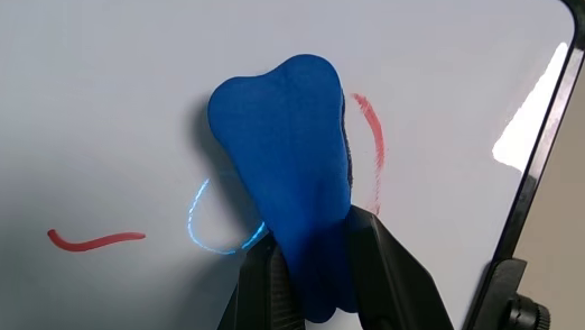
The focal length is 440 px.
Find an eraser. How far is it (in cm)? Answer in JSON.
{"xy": [280, 145], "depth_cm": 13.1}
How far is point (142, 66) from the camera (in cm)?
15.8
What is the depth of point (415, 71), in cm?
16.4
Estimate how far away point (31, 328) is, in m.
0.159
